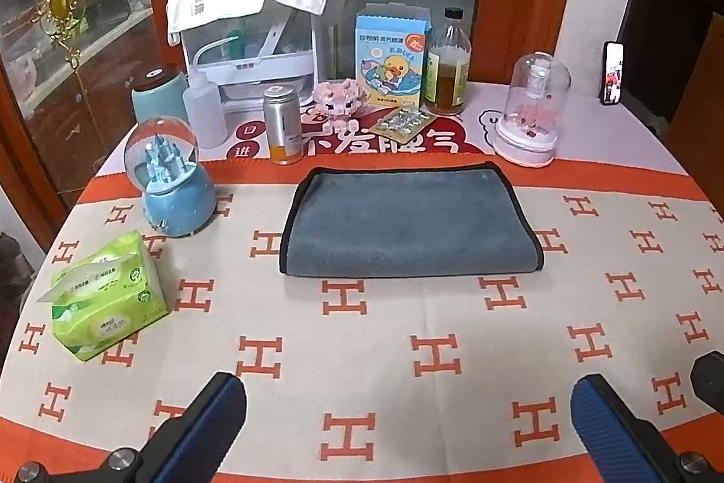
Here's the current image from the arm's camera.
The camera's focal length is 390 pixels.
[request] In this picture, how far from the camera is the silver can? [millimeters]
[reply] 489
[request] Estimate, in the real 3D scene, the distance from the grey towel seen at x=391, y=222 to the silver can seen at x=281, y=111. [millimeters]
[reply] 224
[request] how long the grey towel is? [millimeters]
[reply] 296
